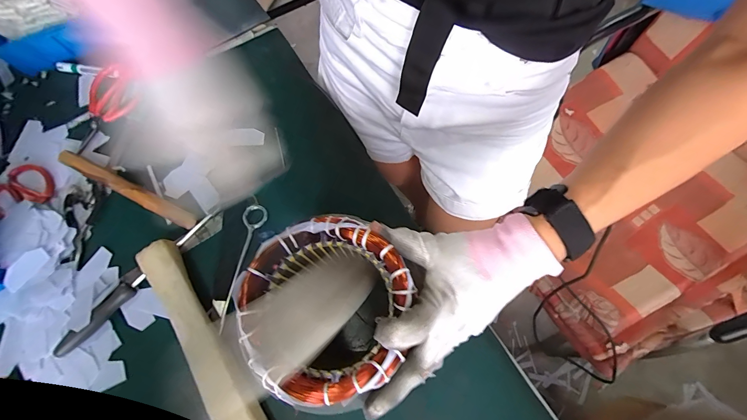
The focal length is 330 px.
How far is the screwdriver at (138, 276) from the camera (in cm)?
43.6
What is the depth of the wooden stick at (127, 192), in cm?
47.6
